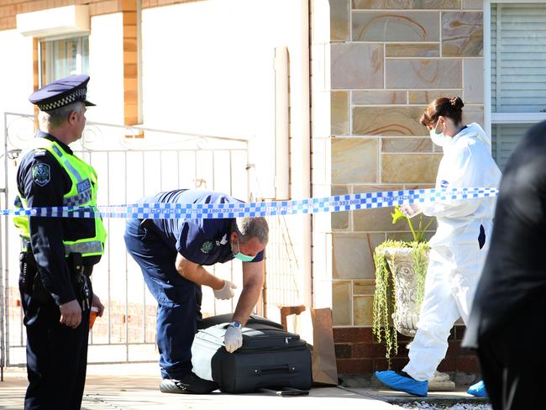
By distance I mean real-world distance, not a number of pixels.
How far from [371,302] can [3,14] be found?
11.4 meters

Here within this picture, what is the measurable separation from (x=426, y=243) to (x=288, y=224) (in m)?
2.17

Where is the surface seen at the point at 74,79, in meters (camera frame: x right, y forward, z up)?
(-0.90, 9.59, 0.57)

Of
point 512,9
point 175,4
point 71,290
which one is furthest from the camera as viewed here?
point 175,4

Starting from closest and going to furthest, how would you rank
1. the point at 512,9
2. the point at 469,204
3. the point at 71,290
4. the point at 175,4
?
the point at 71,290
the point at 469,204
the point at 512,9
the point at 175,4

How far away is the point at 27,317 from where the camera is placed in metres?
8.90

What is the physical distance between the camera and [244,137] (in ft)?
59.0

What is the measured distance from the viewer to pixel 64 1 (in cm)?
2277

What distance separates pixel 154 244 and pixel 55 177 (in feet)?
15.3

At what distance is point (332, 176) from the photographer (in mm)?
14211

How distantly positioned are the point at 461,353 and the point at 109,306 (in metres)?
4.77

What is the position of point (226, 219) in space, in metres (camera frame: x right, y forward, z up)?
(-0.28, 12.56, -0.09)

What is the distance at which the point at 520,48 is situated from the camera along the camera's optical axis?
15.1 m

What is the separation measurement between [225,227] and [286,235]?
11.4 ft

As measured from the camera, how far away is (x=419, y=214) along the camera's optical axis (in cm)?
1434

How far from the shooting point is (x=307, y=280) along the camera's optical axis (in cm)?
1491

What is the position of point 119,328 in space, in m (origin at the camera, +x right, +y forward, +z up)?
(-1.51, 20.91, -1.21)

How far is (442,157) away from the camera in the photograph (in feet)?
47.5

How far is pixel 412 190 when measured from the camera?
13.8m

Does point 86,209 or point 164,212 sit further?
point 164,212

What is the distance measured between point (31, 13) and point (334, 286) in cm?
1034

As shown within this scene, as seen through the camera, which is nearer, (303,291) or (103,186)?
(303,291)

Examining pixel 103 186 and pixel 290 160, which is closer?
pixel 290 160
